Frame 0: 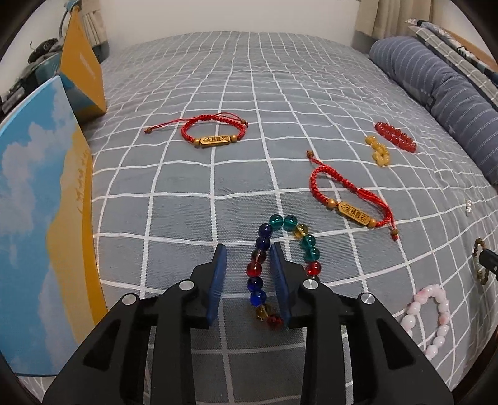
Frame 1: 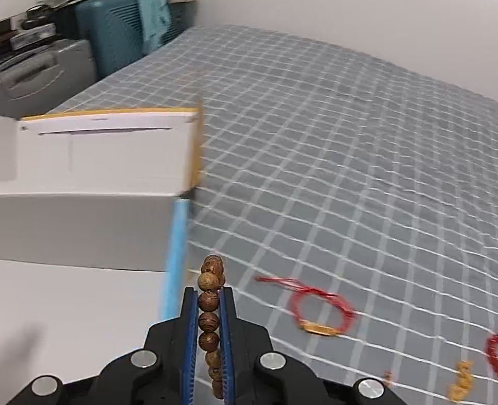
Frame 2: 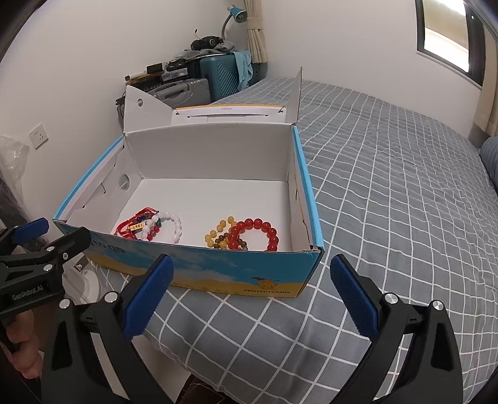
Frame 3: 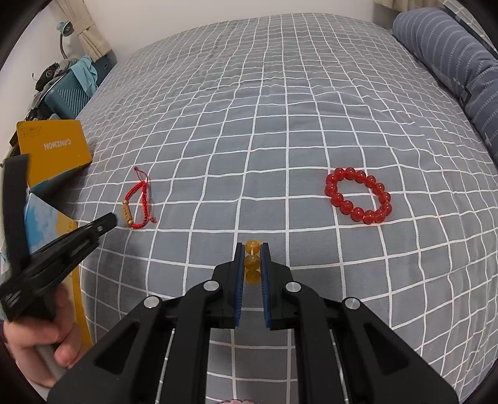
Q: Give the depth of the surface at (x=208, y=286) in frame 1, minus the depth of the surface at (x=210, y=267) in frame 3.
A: -2.1in
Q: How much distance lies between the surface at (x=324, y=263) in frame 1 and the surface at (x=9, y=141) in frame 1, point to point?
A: 21.8in
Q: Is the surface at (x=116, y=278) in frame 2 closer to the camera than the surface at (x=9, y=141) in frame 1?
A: yes
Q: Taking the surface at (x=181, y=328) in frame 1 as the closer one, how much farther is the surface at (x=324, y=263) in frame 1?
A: 11.8in
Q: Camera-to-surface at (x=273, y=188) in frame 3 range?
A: 8.3in
